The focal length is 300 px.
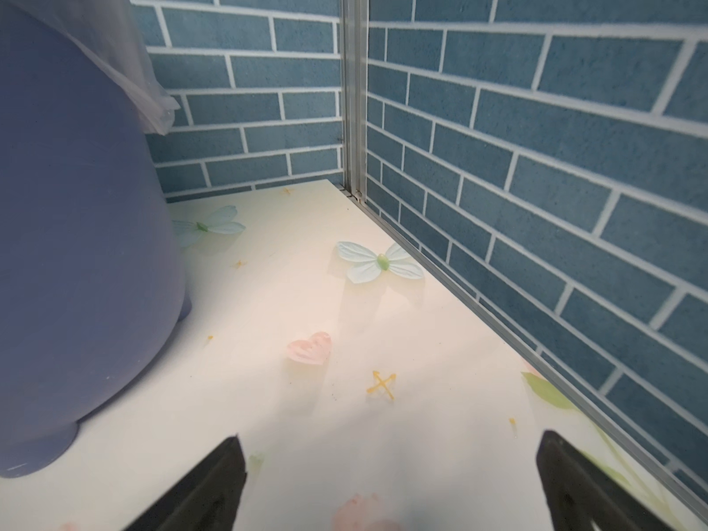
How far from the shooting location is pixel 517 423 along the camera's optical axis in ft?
0.660

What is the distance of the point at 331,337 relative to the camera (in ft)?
0.866

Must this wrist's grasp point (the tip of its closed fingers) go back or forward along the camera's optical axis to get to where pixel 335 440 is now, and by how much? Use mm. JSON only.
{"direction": "forward", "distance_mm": 102}

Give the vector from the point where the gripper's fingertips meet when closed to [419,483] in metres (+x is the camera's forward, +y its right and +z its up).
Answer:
(0.081, 0.031, -0.071)

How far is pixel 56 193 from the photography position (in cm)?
14.3

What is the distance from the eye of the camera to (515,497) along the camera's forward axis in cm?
16.8

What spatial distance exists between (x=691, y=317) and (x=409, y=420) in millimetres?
201

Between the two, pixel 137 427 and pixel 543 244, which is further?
pixel 543 244

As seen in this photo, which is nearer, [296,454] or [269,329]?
[296,454]

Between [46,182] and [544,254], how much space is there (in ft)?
1.119

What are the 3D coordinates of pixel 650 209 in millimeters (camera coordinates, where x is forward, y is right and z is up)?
(187, 203, 36)

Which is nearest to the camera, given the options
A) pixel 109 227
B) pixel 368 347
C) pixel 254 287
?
pixel 109 227

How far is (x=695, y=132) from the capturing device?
0.160m

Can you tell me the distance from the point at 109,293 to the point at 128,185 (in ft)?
0.183

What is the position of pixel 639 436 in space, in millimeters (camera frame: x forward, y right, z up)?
(228, 241, -135)

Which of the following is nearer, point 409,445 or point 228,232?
point 409,445

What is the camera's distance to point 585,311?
247 mm

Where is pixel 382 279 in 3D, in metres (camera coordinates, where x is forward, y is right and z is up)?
(0.328, 0.033, -0.015)

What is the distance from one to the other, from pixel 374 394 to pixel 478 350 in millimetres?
100

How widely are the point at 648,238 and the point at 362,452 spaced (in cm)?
23.9

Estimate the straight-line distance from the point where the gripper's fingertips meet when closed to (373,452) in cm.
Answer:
11.3

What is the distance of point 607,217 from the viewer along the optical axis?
213 millimetres

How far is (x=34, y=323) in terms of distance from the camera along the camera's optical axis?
0.149 m

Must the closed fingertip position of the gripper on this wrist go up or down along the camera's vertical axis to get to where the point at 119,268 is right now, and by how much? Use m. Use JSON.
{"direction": "up", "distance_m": 0.051}

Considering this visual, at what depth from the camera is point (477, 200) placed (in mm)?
335

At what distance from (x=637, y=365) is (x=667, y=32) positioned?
21.5cm

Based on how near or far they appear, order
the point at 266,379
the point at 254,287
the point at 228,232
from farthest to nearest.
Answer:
the point at 228,232 → the point at 254,287 → the point at 266,379
